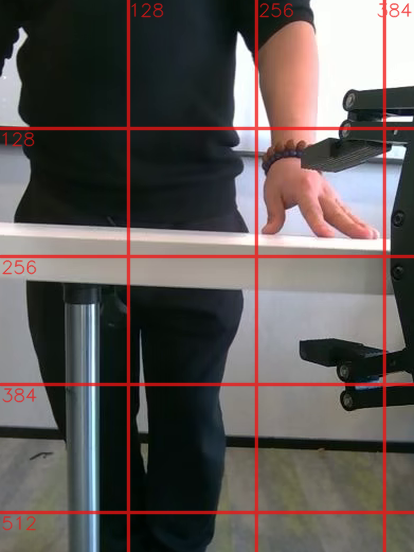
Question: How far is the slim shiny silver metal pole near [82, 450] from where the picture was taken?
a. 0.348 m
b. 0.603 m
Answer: a.

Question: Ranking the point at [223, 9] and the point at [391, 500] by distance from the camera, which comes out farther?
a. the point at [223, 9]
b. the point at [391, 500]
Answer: b.

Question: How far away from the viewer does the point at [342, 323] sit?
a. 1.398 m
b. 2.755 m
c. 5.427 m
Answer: a.

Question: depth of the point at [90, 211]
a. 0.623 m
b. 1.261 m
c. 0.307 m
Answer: a.

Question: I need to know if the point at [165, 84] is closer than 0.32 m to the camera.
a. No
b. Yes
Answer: a.

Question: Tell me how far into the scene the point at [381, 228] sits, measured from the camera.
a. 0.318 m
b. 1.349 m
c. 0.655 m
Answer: b.

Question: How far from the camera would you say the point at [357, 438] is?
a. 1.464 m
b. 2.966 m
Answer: a.

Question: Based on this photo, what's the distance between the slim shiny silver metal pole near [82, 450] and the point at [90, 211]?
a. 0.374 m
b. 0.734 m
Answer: a.

